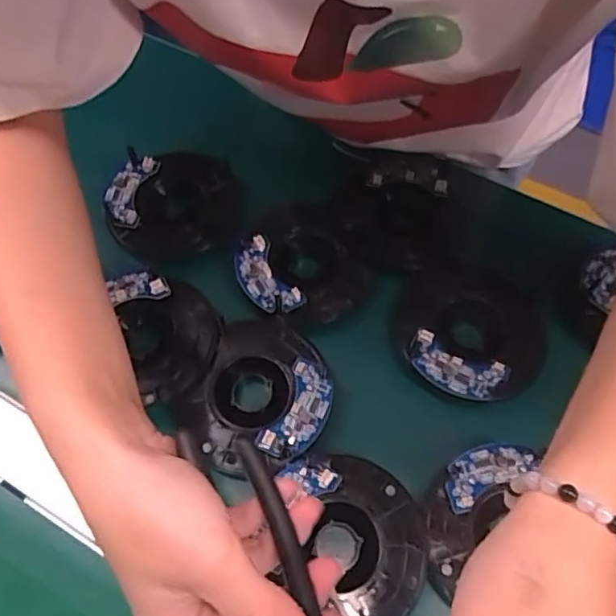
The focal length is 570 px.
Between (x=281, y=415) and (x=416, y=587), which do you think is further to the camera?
(x=281, y=415)

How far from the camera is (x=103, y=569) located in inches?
13.41

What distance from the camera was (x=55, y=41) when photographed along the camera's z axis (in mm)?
255

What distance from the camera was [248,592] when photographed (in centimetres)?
18.4

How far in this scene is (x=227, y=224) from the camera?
44.8 centimetres

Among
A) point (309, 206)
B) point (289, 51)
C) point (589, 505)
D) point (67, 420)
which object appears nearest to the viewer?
point (589, 505)

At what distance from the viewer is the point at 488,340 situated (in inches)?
15.49

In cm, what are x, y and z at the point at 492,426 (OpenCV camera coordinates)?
(13.2, 8.5, 40.6)

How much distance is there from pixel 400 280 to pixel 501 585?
283 millimetres

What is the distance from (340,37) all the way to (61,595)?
35.1cm

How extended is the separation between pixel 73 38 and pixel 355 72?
5.78 inches

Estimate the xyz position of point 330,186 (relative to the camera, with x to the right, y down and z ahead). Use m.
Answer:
(0.018, -0.102, 0.474)

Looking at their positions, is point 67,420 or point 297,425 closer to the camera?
point 67,420

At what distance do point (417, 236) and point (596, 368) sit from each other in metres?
0.220

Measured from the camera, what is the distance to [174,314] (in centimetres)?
39.5

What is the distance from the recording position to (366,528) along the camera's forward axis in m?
0.333

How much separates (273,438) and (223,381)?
5.4 centimetres

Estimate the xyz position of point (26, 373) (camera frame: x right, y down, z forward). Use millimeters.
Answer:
(-111, 26, 223)

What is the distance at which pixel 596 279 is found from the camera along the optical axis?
0.407m

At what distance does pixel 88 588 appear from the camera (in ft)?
1.097

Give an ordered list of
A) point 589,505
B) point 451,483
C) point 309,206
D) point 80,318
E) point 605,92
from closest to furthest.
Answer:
point 589,505 → point 80,318 → point 451,483 → point 309,206 → point 605,92

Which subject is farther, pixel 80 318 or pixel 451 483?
pixel 451 483

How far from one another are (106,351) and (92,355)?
0.012m
